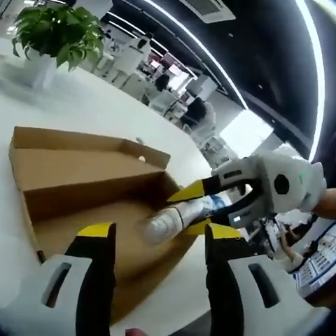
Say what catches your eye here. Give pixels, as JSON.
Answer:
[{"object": "white pot", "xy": [41, 71]}]

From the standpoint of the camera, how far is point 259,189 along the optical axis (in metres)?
0.166

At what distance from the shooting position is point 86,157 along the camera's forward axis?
0.248 meters

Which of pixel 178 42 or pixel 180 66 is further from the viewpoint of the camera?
pixel 178 42

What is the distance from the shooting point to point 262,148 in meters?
4.551

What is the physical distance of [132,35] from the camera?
159.27 inches

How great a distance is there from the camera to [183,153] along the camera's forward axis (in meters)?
0.861

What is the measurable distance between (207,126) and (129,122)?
2.923m

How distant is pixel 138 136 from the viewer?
0.581m

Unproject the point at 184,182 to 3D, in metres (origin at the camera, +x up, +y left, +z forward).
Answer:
(-0.057, -0.066, 0.592)

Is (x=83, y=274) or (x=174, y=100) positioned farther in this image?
(x=174, y=100)

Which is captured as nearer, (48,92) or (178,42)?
(48,92)

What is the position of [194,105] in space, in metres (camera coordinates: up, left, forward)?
(1.513, -0.684, 3.393)

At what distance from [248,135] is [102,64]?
5280 millimetres

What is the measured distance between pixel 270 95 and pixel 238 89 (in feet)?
5.216

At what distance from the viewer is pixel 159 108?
298.2 centimetres

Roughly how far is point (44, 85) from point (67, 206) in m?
0.451

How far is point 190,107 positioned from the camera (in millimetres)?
3450
